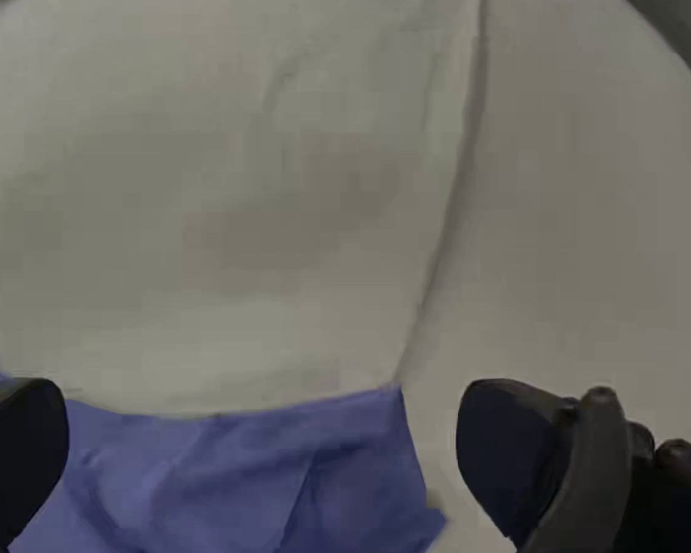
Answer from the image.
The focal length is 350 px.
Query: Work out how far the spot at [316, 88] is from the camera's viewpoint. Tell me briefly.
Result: Approximately 10.9 in.
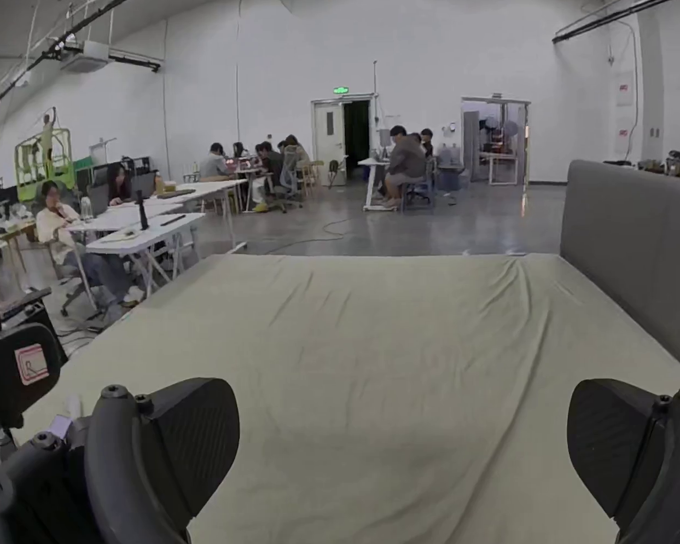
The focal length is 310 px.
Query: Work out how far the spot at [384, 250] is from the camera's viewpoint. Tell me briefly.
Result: Approximately 121.2 in.
